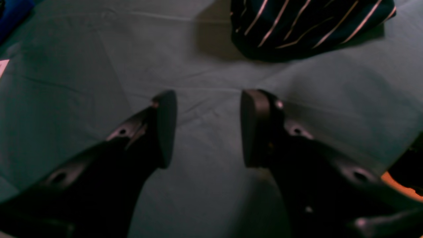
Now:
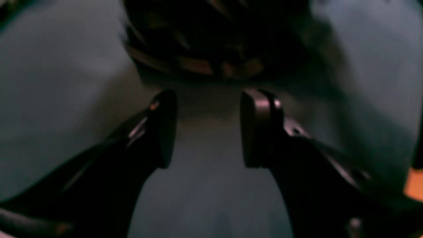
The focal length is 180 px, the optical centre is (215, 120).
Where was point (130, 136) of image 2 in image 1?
on the gripper
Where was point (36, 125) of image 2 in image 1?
[185, 20]
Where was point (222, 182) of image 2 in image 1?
[298, 77]
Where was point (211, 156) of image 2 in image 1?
[293, 62]
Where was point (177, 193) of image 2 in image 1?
[267, 75]
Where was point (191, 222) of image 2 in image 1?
[273, 91]
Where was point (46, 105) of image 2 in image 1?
[191, 10]
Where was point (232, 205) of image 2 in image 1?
[302, 90]
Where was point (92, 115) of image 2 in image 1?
[219, 22]
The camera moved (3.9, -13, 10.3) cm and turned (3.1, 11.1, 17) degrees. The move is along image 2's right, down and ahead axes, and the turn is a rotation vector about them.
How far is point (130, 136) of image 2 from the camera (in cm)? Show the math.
Match in image 1: it moves with the camera, so can't triangulate
Depth by eye ≈ 7.5 cm
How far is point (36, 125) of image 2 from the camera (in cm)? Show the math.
Match in image 1: (185, 20)
Lens distortion: small
Corrected for the turn = (185, 20) rotated by (-3.1, -11.1, -17) degrees = (121, 45)
Disparity in x = 121 - 36 = 85 px
Pixels from centre = 121 - 215 = -94 px
Depth = (focal length * move right - pixels from centre * move ahead) / disparity = (180 * 3.9 - (-94) * 10.3) / 85 = (702 - (-968.2)) / 85 = 1670.2 / 85 = 19.6 cm
